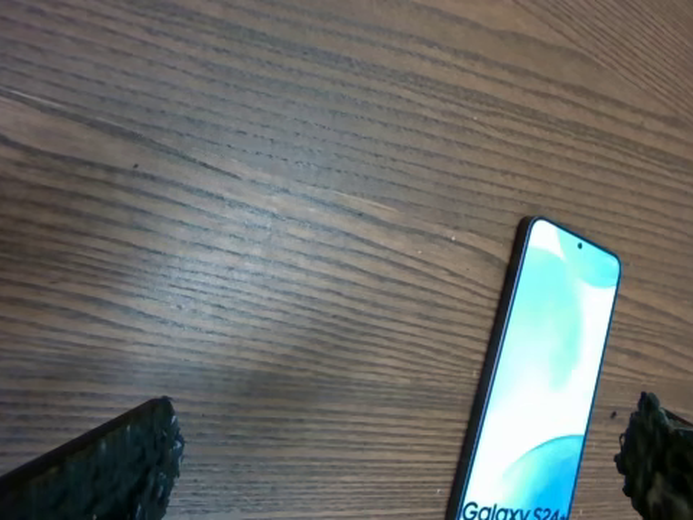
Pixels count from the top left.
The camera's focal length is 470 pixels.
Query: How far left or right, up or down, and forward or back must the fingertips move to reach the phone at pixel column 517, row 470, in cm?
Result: right by 5.2 centimeters / down by 11.8 centimeters / forward by 8.8 centimeters
